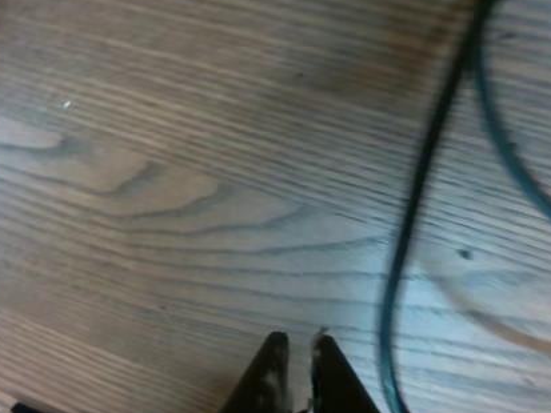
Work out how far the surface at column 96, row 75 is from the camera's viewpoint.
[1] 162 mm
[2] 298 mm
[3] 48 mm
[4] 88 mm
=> [1]
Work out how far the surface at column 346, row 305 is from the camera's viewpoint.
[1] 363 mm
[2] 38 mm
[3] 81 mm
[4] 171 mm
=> [4]
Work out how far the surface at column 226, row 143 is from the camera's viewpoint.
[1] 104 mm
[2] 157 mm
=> [2]
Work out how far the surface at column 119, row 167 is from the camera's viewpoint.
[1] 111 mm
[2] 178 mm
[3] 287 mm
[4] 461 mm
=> [2]
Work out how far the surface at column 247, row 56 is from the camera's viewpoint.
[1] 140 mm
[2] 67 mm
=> [1]
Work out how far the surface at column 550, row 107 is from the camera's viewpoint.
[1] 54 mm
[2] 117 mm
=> [2]
